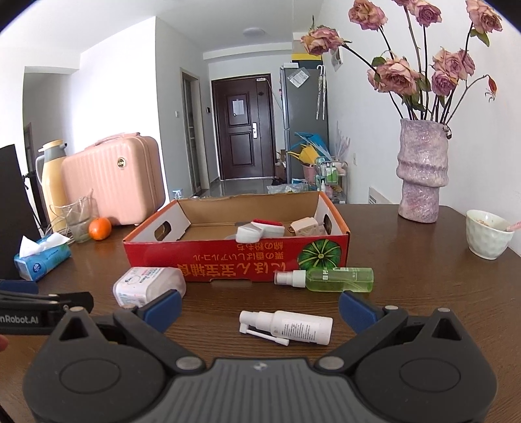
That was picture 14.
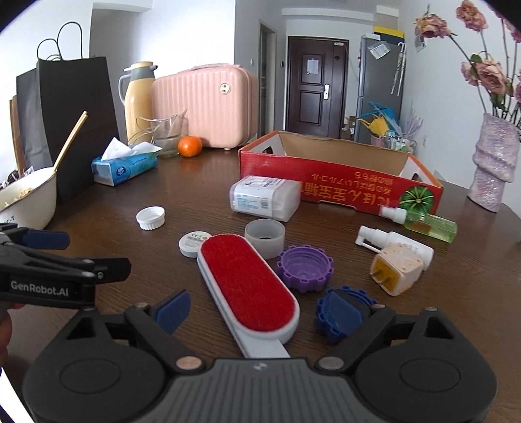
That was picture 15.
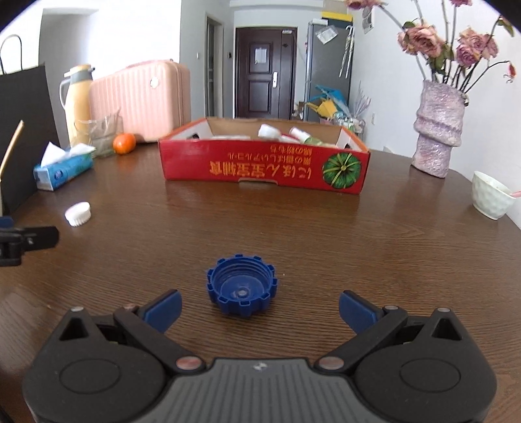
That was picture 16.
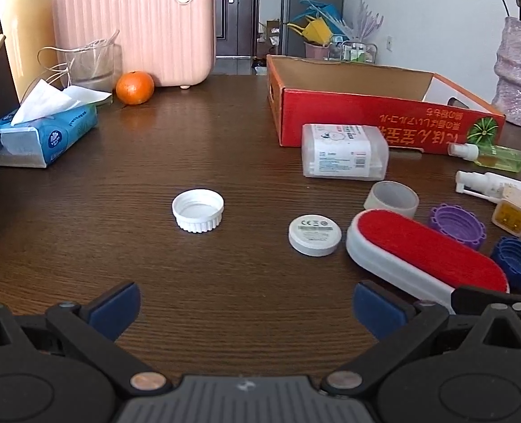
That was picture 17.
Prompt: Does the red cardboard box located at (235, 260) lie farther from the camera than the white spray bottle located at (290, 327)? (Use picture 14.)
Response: yes

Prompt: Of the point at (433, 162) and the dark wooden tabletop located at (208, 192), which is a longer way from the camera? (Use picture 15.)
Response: point at (433, 162)

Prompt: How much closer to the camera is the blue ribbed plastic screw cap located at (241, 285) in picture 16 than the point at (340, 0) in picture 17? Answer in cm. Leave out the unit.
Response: 238.4

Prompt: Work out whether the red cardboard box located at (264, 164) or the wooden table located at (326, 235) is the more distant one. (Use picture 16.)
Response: red cardboard box

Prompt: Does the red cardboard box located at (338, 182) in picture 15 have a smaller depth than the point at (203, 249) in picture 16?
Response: no

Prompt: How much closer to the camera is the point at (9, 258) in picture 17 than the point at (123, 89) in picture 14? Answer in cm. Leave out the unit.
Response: 202.5

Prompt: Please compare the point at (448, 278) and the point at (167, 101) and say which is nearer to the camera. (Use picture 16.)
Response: point at (448, 278)

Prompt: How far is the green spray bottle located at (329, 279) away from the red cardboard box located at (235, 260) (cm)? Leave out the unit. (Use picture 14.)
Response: 12.5

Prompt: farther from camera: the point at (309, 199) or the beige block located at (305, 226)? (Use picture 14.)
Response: point at (309, 199)

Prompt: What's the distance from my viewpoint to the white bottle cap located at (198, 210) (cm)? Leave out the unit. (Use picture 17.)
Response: 26.2

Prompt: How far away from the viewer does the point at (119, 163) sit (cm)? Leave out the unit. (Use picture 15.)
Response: 43.1

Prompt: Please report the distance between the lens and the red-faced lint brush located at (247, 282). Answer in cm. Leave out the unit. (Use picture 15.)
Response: 19.1

